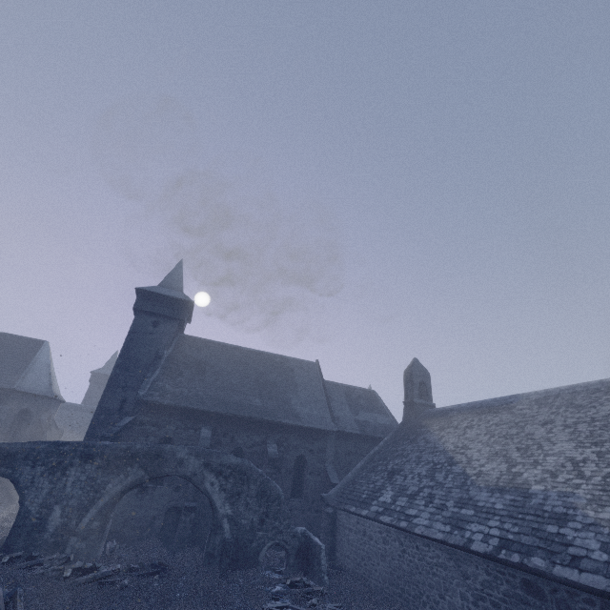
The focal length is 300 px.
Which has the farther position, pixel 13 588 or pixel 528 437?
pixel 528 437

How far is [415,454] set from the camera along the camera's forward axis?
1712 centimetres

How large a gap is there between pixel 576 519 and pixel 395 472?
938 centimetres

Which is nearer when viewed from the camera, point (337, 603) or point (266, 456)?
point (337, 603)

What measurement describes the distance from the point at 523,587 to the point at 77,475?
16.5 metres

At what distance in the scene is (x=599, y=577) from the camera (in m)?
6.82

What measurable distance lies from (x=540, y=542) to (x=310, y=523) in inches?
567

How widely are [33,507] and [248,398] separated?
11.7 meters

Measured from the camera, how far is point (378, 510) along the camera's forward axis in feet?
47.4

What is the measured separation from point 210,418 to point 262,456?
4173mm

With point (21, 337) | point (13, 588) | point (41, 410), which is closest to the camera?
point (13, 588)

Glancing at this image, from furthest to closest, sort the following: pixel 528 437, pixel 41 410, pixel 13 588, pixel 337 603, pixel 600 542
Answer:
pixel 41 410 → pixel 528 437 → pixel 337 603 → pixel 13 588 → pixel 600 542

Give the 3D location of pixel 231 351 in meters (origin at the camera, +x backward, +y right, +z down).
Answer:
(-25.66, -6.21, 3.89)

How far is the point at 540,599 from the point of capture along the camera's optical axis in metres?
7.70

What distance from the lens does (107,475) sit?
1354 cm

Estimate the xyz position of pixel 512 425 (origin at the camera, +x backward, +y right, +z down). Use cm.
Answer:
(-1398, 951, 553)

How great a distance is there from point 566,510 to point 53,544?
18148 millimetres

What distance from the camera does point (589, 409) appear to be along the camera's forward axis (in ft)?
39.3

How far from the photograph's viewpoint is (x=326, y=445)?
21.6 meters

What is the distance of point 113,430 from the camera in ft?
55.7

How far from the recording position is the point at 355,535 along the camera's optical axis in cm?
1536

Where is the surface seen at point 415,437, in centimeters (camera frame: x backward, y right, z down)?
(-1895, 684, 826)

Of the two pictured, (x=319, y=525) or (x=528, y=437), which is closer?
(x=528, y=437)
